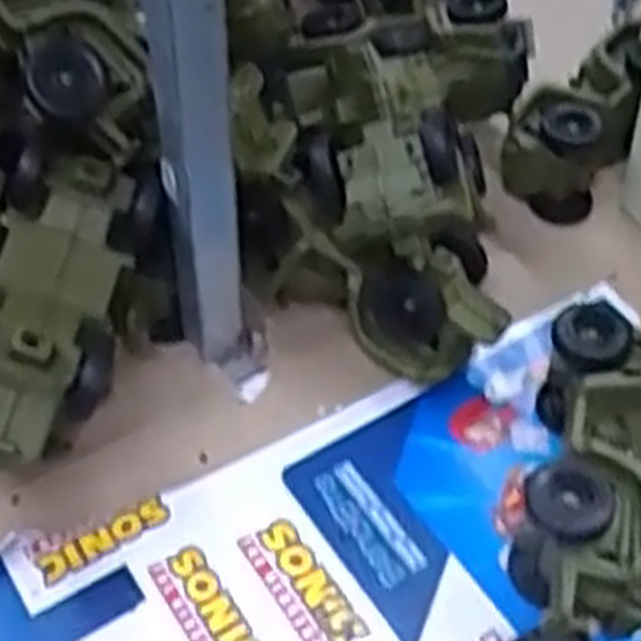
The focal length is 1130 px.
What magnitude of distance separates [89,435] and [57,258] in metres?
0.121

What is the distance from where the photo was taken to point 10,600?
0.620 metres

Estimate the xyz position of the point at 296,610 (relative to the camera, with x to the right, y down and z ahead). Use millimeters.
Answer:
(-13, 154, 618)

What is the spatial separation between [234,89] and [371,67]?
0.087m

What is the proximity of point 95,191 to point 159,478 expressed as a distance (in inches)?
6.72

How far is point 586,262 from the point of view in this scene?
782 millimetres

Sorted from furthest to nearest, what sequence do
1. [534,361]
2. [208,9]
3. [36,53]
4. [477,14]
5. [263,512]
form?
[477,14]
[534,361]
[263,512]
[36,53]
[208,9]

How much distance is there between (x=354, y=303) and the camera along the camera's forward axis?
2.301 ft

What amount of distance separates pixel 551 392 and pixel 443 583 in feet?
0.474

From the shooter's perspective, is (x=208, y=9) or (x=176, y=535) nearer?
(x=208, y=9)

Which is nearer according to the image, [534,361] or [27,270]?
[27,270]

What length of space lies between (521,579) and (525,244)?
0.272 meters

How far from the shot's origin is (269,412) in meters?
0.702

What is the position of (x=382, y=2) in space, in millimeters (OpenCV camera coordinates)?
(51, -261, 911)

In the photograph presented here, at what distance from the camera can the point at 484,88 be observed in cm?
80.6

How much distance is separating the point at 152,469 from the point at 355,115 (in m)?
0.247

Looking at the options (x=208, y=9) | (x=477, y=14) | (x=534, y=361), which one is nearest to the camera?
(x=208, y=9)

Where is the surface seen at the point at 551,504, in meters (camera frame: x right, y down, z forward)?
(0.116, 0.092, 0.573)

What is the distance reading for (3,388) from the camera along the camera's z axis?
56.4 centimetres

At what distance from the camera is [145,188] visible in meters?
0.643

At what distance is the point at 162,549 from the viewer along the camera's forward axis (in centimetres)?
63.7

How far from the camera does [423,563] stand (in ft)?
2.093
